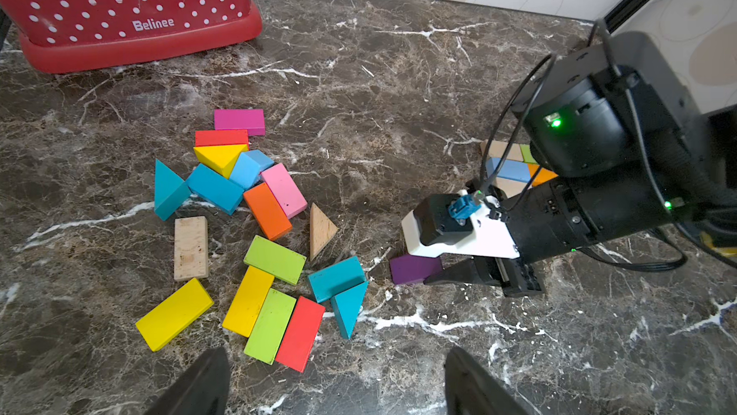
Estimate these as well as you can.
Operator: What's the approach-axis offset to the building blocks at (269,209) from the fingertips? Answer in millimeters.
Robot: 218
Operator: how far till the fingertips are even with the red brick at (300,332)
Answer in millimeters.
Robot: 132
Operator: State the lateral offset of the red brick at (300,332) with respect to the gripper tips. Answer in millimeters.
Robot: left: 33
Operator: Is the gripper pointing at the building blocks at (269,209) tightly enough, meaning within 40 millimeters? Answer yes or no.
Robot: No
